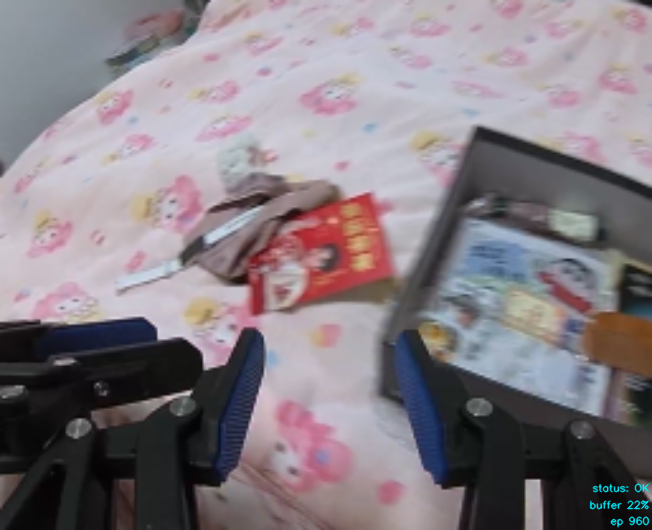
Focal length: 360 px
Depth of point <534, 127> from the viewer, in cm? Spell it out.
Forty-three centimetres
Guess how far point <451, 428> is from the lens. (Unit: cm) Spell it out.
Seven centimetres
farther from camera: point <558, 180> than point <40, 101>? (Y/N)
N
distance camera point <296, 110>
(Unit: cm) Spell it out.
Fifty centimetres
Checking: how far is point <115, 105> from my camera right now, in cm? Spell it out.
Fifty-six centimetres
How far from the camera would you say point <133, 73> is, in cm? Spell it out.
Fifty-eight centimetres
